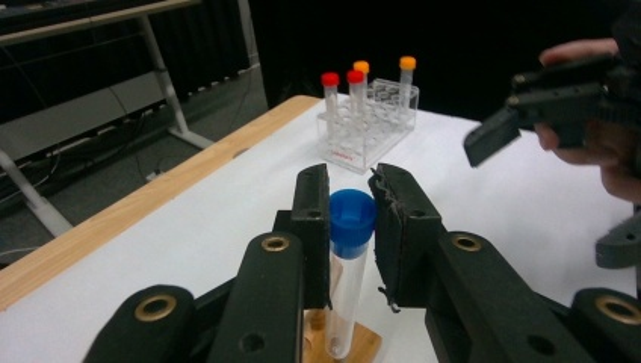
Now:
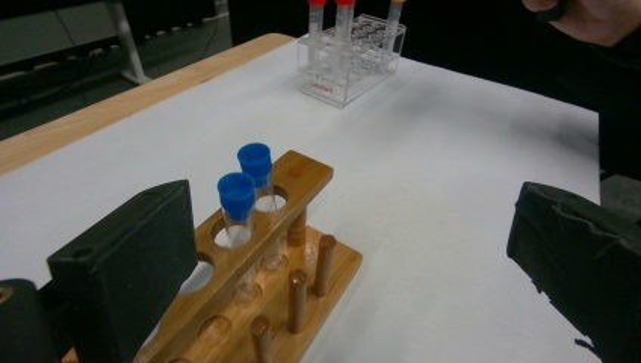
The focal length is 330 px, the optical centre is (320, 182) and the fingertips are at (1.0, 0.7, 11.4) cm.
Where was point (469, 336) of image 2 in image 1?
out of view
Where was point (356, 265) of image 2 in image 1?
[374, 349]
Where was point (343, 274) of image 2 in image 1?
[363, 358]
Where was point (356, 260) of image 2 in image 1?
[374, 344]
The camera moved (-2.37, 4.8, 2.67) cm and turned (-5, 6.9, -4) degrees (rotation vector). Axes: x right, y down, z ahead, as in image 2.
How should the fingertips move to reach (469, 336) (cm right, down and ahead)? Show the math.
Match in image 1: out of view, so can't triangulate
Depth ≈ 22.3 cm
Right of the camera ≈ 10.2 cm
Down from the camera ≈ 10.5 cm
From the fingertips = (right, down, depth) − fingertips = (10.2, 10.5, 22.3) − (1.0, 0.7, 11.4) = (9.2, 9.8, 10.9) cm
If I closed now, would that point be between the fingertips? no
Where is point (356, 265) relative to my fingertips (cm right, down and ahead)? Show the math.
Match in image 1: (374, 349)
Lens distortion: small
With the camera's turn undone = (374, 349) rotated by (5, -6.9, 4) degrees = (322, 315)
Disparity in y = 315 − 265 = 50 px
Pixels from centre = 315 − 182 = 133 px
Depth = (focal length × move down − pixels from centre × move ahead) / disparity = (330 × 4.8 − 133 × 2.67) / 50 = (1584 − 355.11) / 50 = 1228.89 / 50 = 24.6 cm
Right of the camera = (x − centre x) × depth / focal length = (356 − 320) × 24.6 / 330 = 2.7 cm
Down from the camera = (y − centre y) × depth / focal length = (265 − 182) × 24.6 / 330 = 6.2 cm
From the fingertips = (right, down, depth) − fingertips = (2.7, 6.2, 24.6) − (1.0, 0.7, 11.4) = (1.7, 5.5, 13.2) cm
If I closed now, would that point be between the fingertips? no
